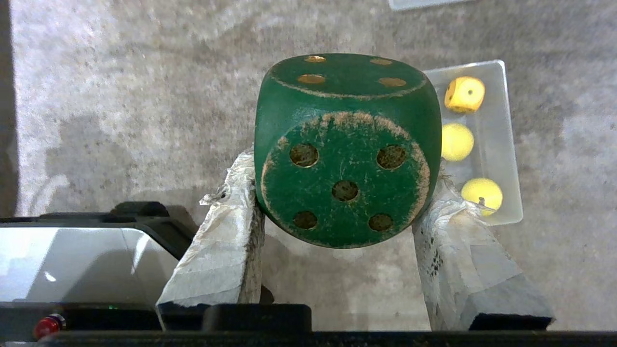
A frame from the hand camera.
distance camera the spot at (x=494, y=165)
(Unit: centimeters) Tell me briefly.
Depth: 54.5 cm.

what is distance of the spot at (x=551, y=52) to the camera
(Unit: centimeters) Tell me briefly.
About 56.3 cm.

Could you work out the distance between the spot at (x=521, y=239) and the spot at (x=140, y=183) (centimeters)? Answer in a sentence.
It comes to 75.5 cm.

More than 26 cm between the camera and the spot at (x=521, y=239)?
Yes.

